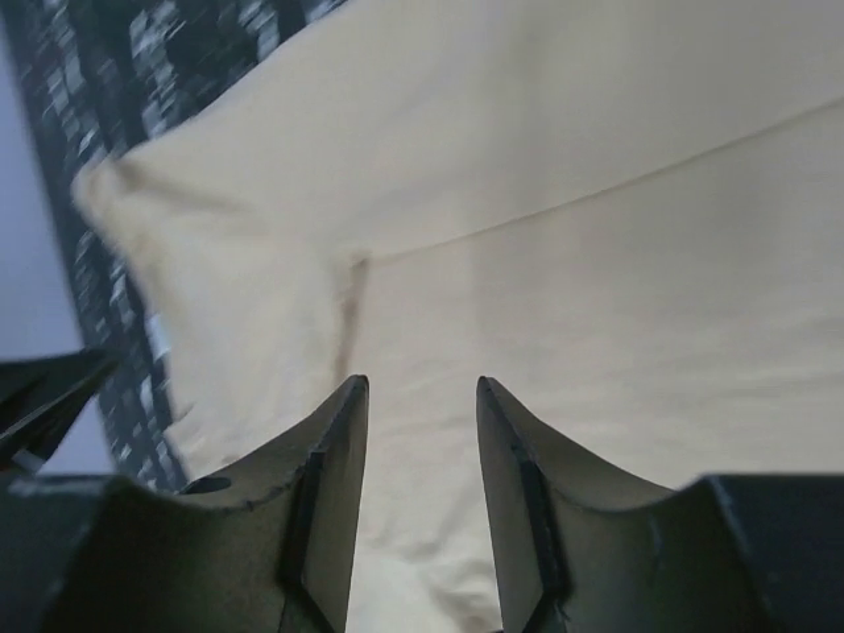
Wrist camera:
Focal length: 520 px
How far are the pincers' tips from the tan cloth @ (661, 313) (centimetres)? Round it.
10 centimetres
